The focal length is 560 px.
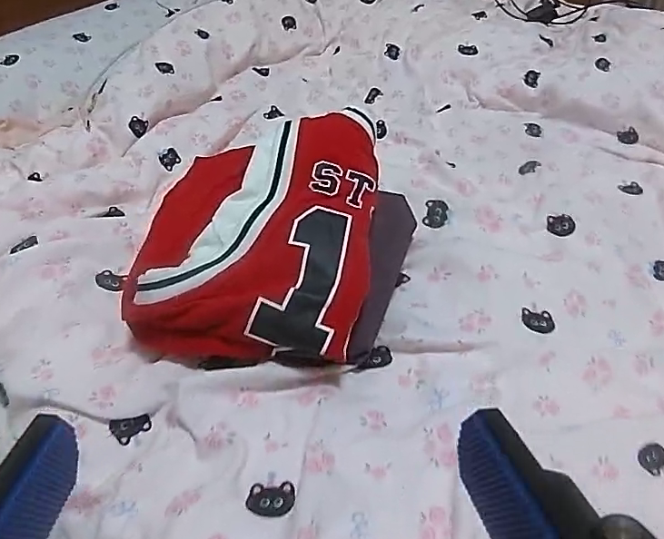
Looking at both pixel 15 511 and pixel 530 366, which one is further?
pixel 530 366

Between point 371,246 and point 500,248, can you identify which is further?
point 500,248

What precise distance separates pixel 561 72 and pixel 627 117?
4.67 inches

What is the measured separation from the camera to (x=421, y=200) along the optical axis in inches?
22.80

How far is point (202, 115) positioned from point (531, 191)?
42.2 centimetres

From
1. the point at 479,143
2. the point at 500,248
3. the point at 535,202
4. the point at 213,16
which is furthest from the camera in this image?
the point at 213,16

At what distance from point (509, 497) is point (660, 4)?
213.2 centimetres

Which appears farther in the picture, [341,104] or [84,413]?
[341,104]

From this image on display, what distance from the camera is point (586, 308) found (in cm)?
45.9

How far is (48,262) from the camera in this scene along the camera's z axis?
46.7 cm

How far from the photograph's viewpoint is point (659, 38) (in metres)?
0.733

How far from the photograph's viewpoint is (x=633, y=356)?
0.414 m

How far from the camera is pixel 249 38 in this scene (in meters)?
0.859

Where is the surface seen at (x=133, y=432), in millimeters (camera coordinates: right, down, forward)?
(-138, 115, 367)

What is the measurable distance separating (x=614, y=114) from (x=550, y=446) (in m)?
0.539

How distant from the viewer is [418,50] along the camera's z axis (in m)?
0.840

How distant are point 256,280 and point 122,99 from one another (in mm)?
435

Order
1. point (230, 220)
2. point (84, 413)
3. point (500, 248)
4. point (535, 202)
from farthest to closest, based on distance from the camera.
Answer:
point (535, 202) → point (500, 248) → point (230, 220) → point (84, 413)

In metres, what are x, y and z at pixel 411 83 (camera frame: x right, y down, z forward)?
(0.123, -0.276, 0.802)

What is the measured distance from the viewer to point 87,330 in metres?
0.421

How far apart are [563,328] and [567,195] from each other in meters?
0.223

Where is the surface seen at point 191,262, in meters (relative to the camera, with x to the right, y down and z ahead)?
(-0.103, -0.005, 0.405)

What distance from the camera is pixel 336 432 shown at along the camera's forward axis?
0.367 m
